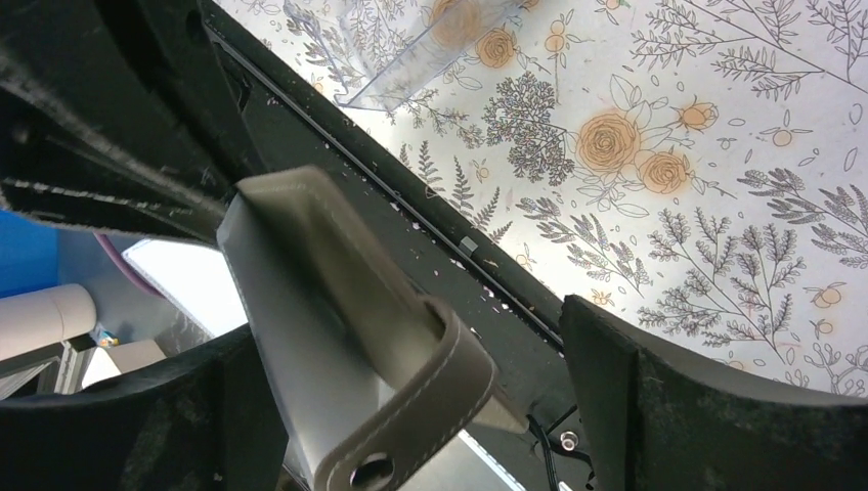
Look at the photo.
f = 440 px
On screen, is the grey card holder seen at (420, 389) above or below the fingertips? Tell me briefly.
In the picture, the grey card holder seen at (420, 389) is below the fingertips.
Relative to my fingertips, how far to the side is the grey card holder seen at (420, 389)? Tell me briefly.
Estimate: 0.3 centimetres to the left.
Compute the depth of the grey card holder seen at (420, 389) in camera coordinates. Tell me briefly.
Somewhere near 9.0 centimetres.
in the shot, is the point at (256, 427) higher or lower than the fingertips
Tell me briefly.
In the shot, the point at (256, 427) appears lower than the fingertips.
